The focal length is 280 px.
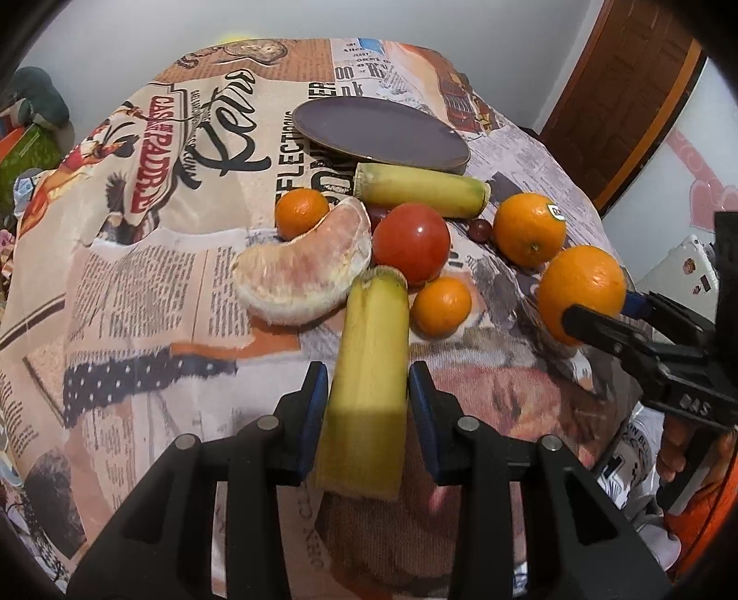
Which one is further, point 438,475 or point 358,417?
point 358,417

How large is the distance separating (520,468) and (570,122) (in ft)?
7.545

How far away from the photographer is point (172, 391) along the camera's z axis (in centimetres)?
11.7

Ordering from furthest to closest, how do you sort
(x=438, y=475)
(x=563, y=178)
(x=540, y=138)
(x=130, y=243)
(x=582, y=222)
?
(x=540, y=138) > (x=563, y=178) > (x=582, y=222) > (x=130, y=243) > (x=438, y=475)

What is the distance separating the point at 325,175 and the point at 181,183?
12.6cm

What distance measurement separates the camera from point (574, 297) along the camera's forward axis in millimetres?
128

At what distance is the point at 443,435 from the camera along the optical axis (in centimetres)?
7.3

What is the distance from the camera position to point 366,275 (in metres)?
0.147

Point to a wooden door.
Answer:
[637,93]

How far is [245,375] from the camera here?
12.9 centimetres

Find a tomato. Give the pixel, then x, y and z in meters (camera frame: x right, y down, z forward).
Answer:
[411,242], at (0.023, -0.030, 0.153)

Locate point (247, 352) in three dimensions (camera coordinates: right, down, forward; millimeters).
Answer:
(-64, 28, 136)

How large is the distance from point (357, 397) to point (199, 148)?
0.861ft

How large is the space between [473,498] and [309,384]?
6.7cm

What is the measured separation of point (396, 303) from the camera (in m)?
0.136

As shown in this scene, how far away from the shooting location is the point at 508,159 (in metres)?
0.305

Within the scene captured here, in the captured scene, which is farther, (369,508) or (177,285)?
(177,285)

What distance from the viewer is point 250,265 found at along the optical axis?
0.127 m

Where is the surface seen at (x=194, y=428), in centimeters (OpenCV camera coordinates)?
(-8.5, 6.3, 10.8)

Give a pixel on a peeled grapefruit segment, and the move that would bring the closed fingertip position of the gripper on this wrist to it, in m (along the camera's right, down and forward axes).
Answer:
(305,273), offset (-0.032, -0.047, 0.009)
